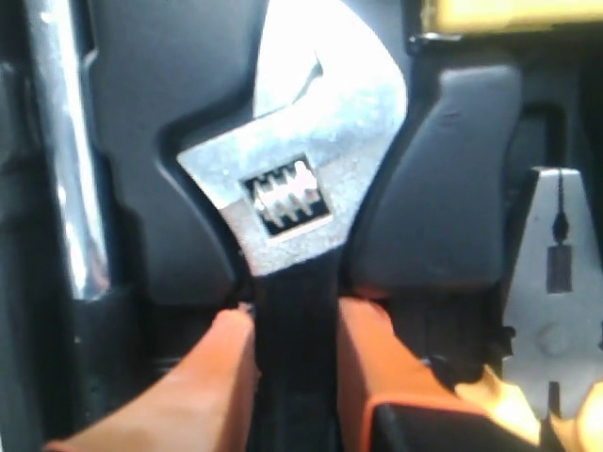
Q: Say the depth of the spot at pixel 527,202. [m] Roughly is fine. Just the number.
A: 0.11
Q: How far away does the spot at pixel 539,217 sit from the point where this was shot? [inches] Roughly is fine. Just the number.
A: 4
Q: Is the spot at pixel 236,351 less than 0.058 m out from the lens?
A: No.
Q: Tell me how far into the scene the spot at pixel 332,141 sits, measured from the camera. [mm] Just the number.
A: 102
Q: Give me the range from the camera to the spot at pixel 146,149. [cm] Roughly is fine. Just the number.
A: 10
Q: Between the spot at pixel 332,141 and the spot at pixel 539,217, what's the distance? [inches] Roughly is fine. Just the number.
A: 2
